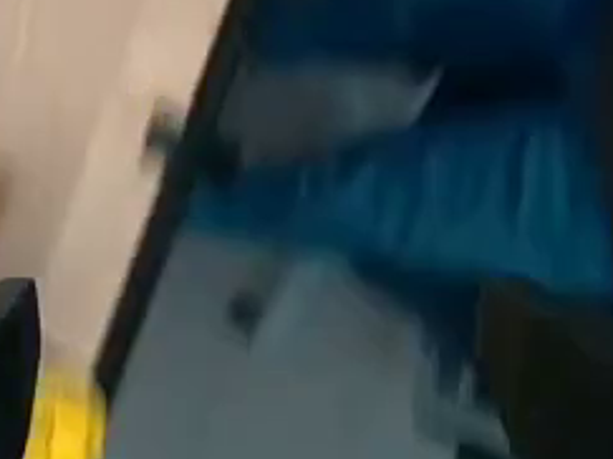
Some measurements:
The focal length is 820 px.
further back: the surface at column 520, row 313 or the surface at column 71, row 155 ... the surface at column 71, row 155
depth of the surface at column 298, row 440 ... 1.69 meters
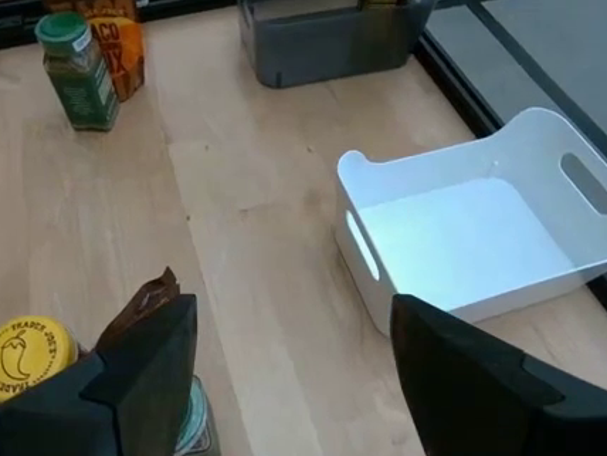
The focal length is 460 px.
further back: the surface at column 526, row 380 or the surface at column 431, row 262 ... the surface at column 431, row 262
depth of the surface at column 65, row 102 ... 0.42 meters
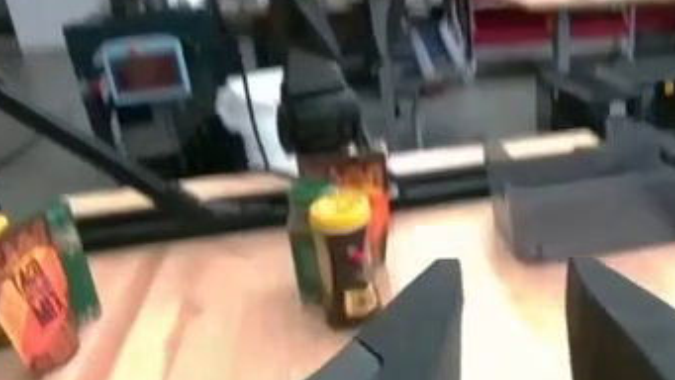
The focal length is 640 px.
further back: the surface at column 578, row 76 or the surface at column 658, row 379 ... the surface at column 578, row 76
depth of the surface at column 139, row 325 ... 0.61 meters
